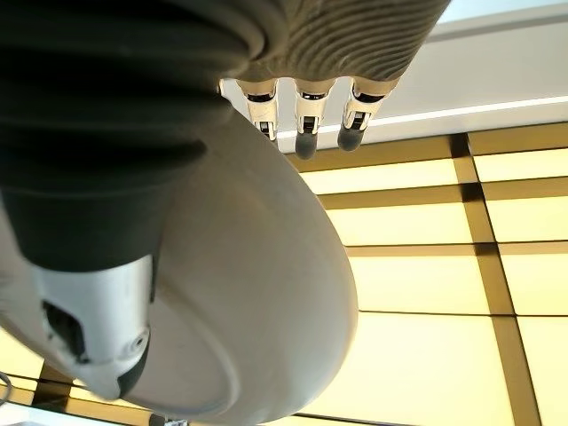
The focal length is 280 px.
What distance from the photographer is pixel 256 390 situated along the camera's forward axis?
5.47 inches

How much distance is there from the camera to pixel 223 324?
11.1 cm

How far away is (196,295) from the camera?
0.337 ft

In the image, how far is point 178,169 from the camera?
0.210ft

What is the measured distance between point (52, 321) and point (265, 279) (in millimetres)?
66

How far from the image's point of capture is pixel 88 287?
68 mm

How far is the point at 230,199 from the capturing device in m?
0.10

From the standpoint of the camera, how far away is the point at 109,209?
0.197 ft

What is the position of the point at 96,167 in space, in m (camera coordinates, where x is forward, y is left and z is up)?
(0.055, 0.034, 0.011)

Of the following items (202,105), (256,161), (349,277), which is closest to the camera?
(202,105)

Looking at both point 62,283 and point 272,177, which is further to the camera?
point 272,177

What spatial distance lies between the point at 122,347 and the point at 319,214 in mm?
79

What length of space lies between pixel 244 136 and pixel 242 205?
24 mm

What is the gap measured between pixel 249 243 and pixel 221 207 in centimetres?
1.7

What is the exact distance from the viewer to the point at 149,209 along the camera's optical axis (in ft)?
0.22

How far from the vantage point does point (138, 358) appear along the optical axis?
90 mm

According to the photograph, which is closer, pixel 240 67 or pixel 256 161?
pixel 240 67

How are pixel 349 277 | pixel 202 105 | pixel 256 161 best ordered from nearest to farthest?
pixel 202 105
pixel 256 161
pixel 349 277

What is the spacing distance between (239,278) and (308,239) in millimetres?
31

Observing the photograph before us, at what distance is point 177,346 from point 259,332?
37mm

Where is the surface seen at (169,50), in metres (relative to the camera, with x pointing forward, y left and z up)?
(0.051, 0.018, 0.031)

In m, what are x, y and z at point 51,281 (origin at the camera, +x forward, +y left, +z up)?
(0.067, 0.051, -0.013)

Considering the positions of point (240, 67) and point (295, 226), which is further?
point (295, 226)
